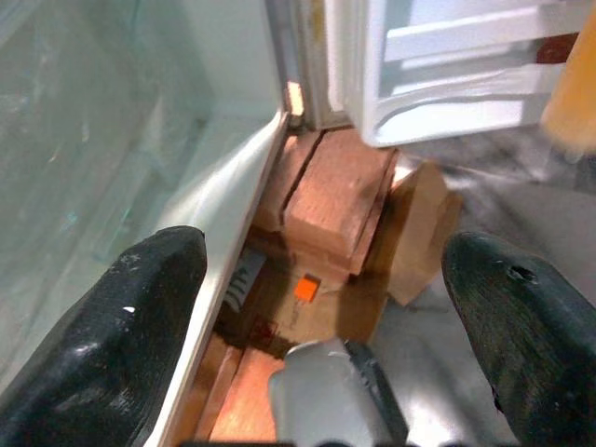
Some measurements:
The camera's distance to point (530, 337) comes out to 2.6 in.
From the viewpoint of this photo, point (247, 95) is 17.3 in away.
The image puts point (122, 176) at a depth of 13.5 in.
A straight line from point (530, 337) to point (11, 128) would be 11.6 in long.
The estimated depth of point (11, 128) from the camera is 9.3 in.
The range offset of point (250, 277) beyond point (161, 382) is 21.7 in.
The actual distance between point (161, 382) and point (247, 95) is close to 16.2 in.
